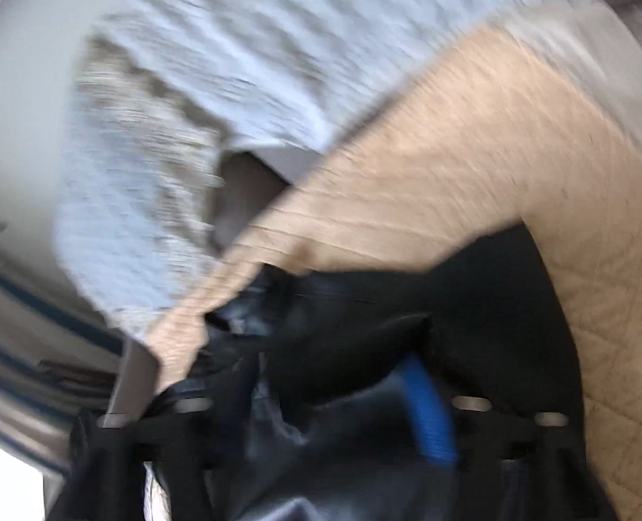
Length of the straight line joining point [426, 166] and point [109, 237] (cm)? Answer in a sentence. The distance is about 58.6 cm.
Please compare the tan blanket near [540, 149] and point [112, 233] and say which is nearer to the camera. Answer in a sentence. The tan blanket near [540, 149] is closest.
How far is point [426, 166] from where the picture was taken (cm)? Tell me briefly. Somewhere near 23.2 cm.
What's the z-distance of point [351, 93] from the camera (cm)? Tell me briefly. Estimated at 25.0 cm.
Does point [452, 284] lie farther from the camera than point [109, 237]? no
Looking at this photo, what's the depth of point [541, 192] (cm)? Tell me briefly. 13.6 cm, roughly.
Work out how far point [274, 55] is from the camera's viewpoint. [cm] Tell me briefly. 24.4 cm.
